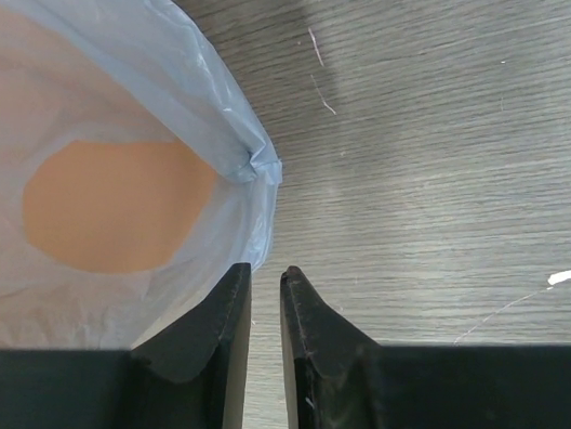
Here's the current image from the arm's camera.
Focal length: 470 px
Query: Is it the spot at (414, 314) or the spot at (276, 361) that's farther from the camera?
Result: Checking the spot at (414, 314) against the spot at (276, 361), the farther from the camera turns out to be the spot at (276, 361).
Query: Work out how far the spot at (467, 221) is from the camera's viewpoint. [metres]
Result: The spot at (467, 221) appears at a camera distance of 0.210 m.
Query: please estimate depth for the spot at (556, 245)
[metres]
Result: The spot at (556, 245) appears at a camera distance of 0.201 m.
Query: Report the depth value at the spot at (454, 213). [metres]
Result: The estimated depth of the spot at (454, 213) from the camera is 0.211 m.
Query: the depth at the spot at (544, 16)? [metres]
Result: In camera coordinates, the spot at (544, 16) has a depth of 0.172 m.
Query: What's the range from the camera to the spot at (323, 144)? [metres]
Result: Seen from the camera, the spot at (323, 144) lies at a depth of 0.221 m.
Query: Work out how far the spot at (323, 144) is from the spot at (467, 221). [metres]
Result: The segment joining the spot at (323, 144) and the spot at (467, 221) has a length of 0.073 m.
